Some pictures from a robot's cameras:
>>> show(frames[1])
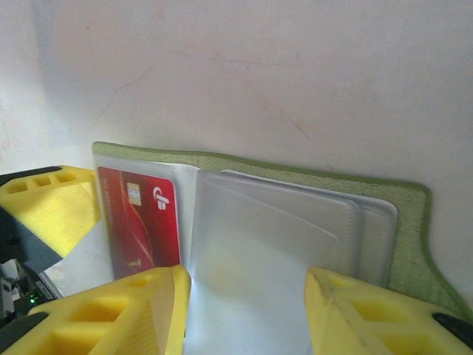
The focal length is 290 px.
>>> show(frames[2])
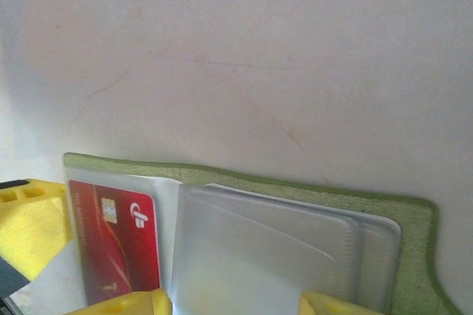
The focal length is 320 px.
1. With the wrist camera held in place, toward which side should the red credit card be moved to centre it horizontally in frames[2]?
right
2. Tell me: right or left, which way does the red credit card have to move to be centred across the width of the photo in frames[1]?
right
